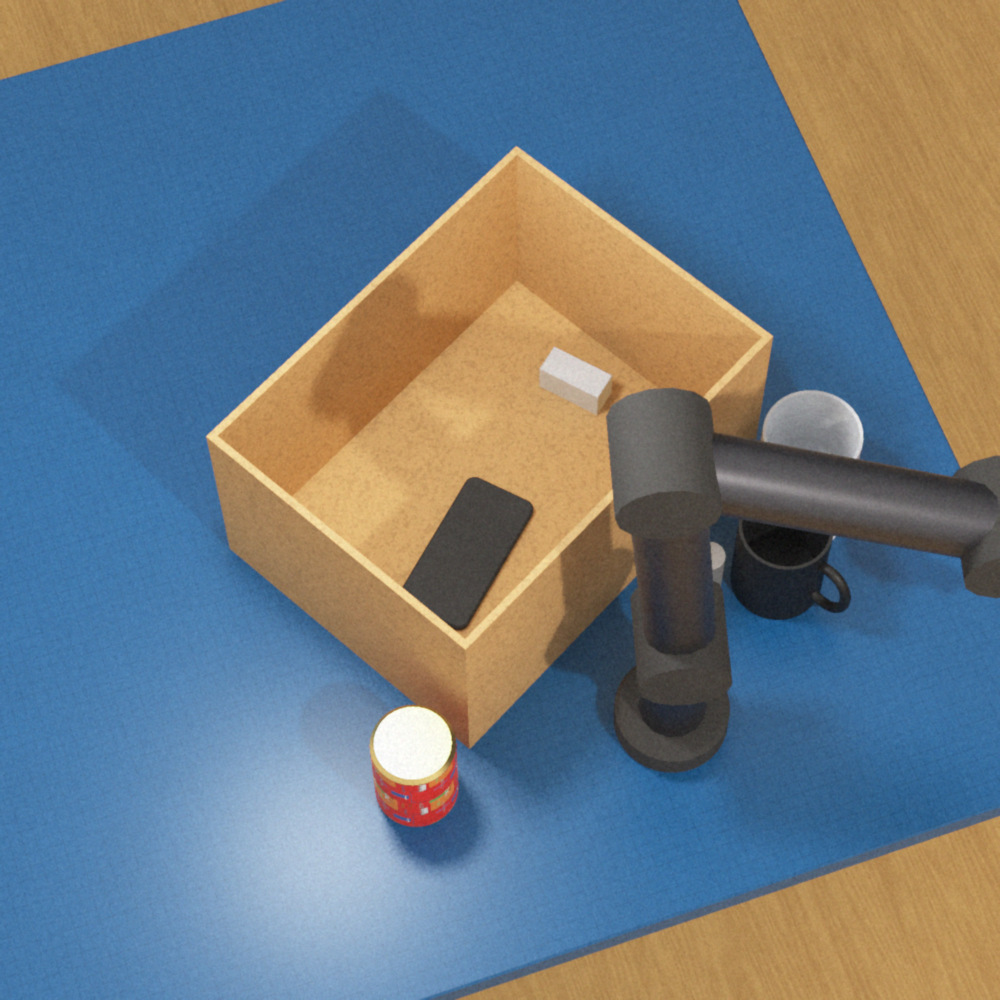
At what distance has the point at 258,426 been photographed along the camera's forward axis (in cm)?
240.8

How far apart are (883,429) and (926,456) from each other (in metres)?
0.05

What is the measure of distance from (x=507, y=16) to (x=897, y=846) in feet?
3.15

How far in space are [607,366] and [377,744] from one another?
491 mm

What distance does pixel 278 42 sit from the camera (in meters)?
2.81

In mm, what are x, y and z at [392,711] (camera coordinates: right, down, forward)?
(-92, 182, 2357)

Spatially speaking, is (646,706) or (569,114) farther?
(569,114)

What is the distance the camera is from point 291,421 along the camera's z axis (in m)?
2.46

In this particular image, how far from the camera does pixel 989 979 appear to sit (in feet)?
10.18

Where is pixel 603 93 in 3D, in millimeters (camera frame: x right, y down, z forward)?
(105, -412, 2779)

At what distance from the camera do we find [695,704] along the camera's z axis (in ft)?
7.78

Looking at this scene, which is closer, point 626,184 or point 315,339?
point 315,339

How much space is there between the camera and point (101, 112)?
277.2 centimetres

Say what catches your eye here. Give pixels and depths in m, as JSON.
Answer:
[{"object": "phone", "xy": [468, 551], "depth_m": 2.534}, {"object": "block", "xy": [575, 380], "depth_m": 2.585}]

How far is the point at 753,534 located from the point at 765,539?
0.083ft

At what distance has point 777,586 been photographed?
96.45 inches

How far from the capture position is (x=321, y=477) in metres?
2.58

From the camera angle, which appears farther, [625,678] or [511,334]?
[511,334]
